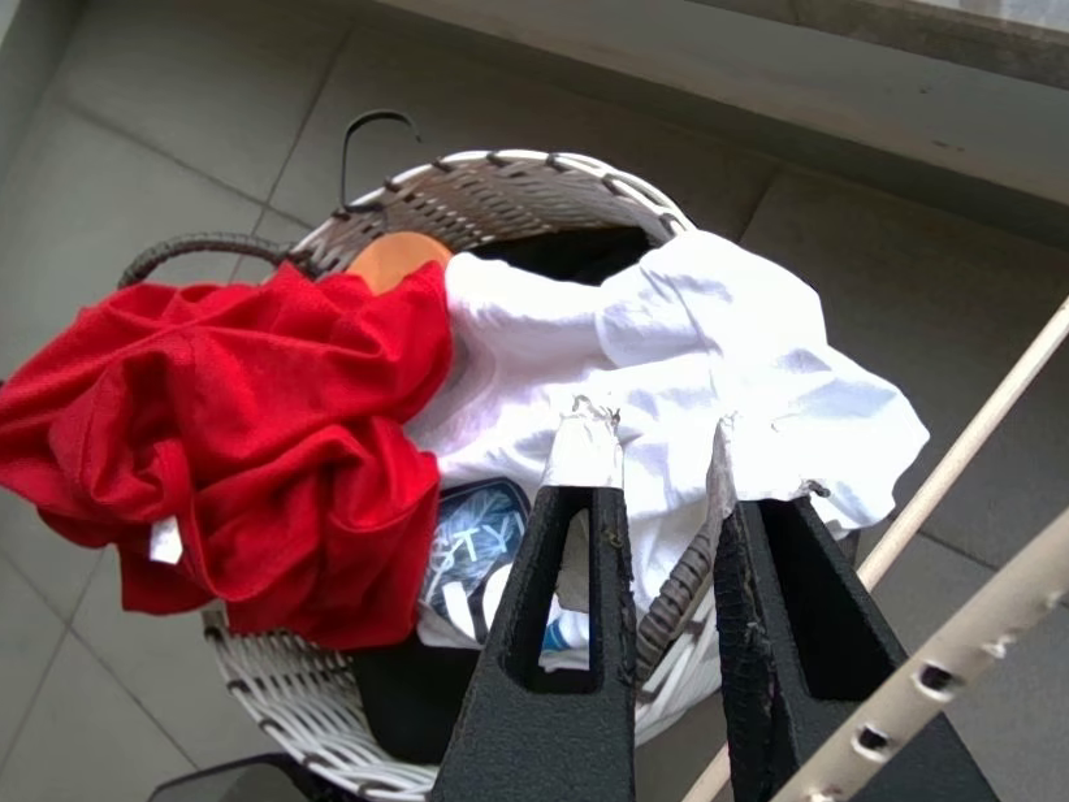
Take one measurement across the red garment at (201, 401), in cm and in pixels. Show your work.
Actual size ~ 16.9 cm
Opposite edges: (183, 610), (212, 286)
Size in pixels = sqrt((212 - 183)**2 + (610 - 286)**2) = 325 px
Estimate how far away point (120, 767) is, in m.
1.012
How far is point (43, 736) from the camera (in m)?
1.088
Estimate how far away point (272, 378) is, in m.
0.398
